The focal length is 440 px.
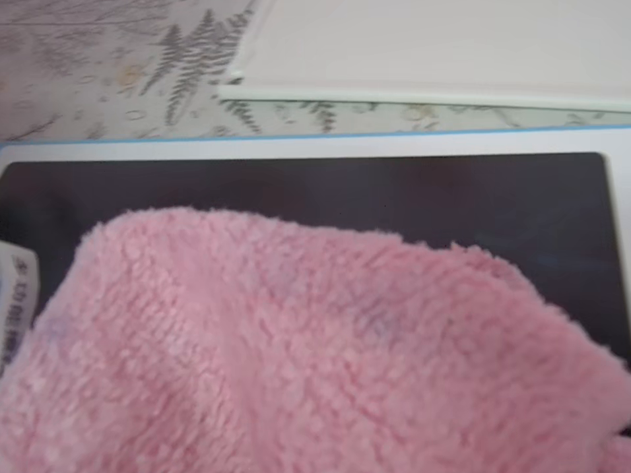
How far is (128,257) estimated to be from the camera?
9.9 cm

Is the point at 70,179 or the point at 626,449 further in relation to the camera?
the point at 70,179

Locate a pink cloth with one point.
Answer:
(317, 440)

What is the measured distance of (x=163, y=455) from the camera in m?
0.080

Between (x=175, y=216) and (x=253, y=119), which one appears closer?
(x=175, y=216)

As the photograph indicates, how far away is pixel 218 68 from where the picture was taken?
0.722ft

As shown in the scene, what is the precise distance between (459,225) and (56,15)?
271 mm

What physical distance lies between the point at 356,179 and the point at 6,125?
18.5 cm

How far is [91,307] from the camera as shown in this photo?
0.095 meters

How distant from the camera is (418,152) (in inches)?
5.92

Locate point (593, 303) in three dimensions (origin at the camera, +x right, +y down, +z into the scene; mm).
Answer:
(74, 16, 109)

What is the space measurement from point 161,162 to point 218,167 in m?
0.026

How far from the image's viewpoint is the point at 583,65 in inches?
6.27

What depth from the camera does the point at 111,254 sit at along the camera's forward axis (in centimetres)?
10.0

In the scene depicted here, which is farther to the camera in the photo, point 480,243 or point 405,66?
point 405,66

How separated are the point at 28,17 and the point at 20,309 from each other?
0.221m

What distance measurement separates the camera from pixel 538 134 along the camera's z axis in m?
0.142

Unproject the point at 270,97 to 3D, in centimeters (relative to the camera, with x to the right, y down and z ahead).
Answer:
(-1.8, -5.4, 19.8)
